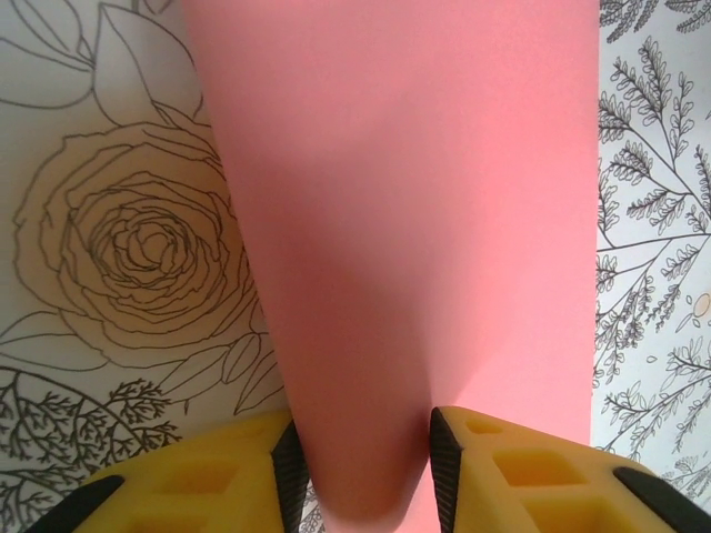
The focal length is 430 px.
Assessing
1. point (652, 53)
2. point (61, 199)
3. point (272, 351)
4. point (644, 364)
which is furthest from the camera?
point (644, 364)

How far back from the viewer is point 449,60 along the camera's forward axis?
0.083 m

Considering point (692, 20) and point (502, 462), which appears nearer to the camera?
point (502, 462)

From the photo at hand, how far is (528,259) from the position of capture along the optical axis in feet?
0.344

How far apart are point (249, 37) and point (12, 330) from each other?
5.8cm

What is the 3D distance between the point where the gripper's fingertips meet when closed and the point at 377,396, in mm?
9

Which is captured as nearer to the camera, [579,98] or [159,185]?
[159,185]

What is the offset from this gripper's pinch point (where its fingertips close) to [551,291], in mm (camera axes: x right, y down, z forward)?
(48, -28, 18)

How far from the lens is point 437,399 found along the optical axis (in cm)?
10.0

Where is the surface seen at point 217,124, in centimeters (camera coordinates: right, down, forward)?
(-2.3, -2.3, 7.0)

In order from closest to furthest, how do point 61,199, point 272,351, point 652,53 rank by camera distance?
point 61,199, point 272,351, point 652,53

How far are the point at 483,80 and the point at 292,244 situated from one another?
5.1cm

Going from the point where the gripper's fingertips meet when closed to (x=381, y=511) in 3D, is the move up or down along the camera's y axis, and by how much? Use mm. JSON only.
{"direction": "down", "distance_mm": 21}

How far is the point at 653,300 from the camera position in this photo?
0.137 m

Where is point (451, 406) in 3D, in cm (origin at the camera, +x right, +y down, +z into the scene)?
(1.9, 2.8, 8.7)

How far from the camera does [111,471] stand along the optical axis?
65 mm

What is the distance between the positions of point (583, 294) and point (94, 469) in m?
0.121

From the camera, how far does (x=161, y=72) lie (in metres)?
0.065

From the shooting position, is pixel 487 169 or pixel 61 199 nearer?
pixel 61 199

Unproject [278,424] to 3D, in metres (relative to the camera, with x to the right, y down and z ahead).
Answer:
(-0.015, 0.029, 0.080)

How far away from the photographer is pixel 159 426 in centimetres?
8.0

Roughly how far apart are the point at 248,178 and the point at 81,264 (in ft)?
0.097

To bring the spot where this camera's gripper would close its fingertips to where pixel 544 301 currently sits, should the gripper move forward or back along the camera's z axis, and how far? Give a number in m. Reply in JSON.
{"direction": "forward", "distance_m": 0.018}

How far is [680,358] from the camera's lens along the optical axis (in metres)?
0.153

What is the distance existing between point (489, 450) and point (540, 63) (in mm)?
79

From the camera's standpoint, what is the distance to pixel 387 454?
94 millimetres

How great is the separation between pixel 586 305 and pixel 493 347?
3.5cm
